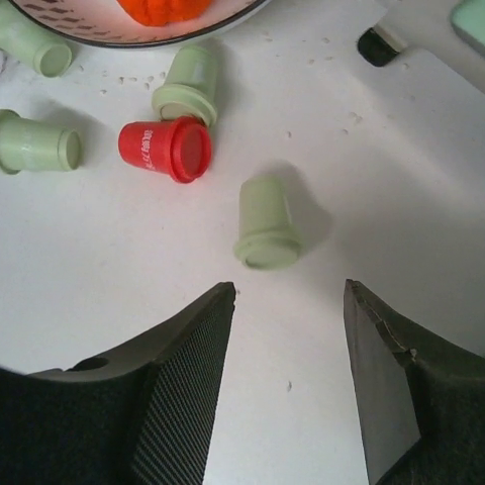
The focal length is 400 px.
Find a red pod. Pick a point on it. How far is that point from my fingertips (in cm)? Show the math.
Where the fingertips would meet: pixel (273, 293), depth ≈ 14.9 cm
Red pod: pixel (175, 147), depth ≈ 20.4 cm
Forward = object depth - fingertip depth = 20.4 - 14.9 = 5.5 cm
Right of the fingertips ≈ -5.3 cm
Down from the fingertips ≈ -6.9 cm
Distance = √(forward² + right² + down²) = √(5.5² + (-5.3)² + (-6.9)²) = 10.3 cm
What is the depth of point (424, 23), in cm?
19.9
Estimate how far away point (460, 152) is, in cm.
22.4
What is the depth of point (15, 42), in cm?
22.9
